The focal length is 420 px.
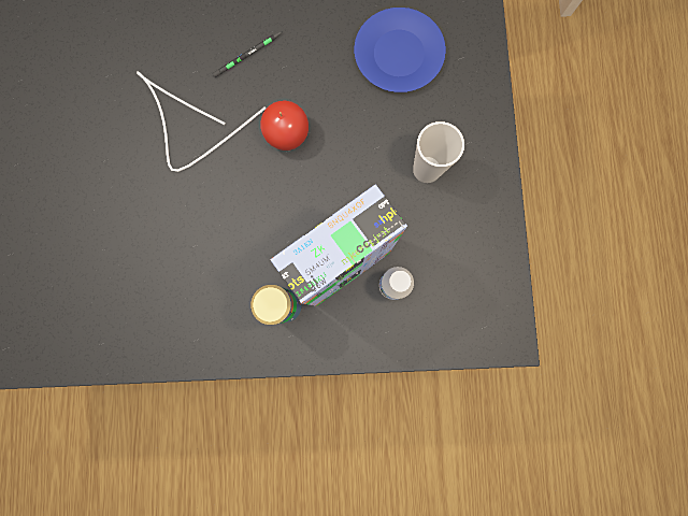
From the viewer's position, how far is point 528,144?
1.350m

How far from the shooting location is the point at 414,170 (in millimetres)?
698

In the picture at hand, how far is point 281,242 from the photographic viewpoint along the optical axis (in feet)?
2.308

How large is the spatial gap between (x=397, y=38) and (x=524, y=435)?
3.680ft

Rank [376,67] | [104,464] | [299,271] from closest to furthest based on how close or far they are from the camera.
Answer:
1. [299,271]
2. [376,67]
3. [104,464]

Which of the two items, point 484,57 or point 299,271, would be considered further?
point 484,57

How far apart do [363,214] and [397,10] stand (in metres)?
0.470

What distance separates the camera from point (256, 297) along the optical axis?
1.833ft

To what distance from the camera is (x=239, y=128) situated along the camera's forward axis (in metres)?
0.725

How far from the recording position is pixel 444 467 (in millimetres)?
1231

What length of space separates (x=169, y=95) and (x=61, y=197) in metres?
0.252

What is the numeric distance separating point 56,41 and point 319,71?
0.475m

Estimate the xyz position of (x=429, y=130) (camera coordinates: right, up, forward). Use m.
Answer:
(0.126, 0.188, 0.624)

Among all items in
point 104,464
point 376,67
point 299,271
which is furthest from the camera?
point 104,464

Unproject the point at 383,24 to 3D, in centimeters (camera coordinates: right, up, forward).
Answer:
(6.9, 40.9, 73.9)

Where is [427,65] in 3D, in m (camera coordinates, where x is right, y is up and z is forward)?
(0.144, 0.333, 0.730)

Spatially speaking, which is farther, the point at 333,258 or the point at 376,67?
the point at 376,67

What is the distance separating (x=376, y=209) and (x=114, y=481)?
126.0cm

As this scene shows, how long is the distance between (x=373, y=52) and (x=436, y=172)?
10.53 inches

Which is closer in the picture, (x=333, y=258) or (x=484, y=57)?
(x=333, y=258)

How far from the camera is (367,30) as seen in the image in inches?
28.96

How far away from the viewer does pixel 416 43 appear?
0.741 m

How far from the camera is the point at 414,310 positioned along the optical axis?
68.6cm
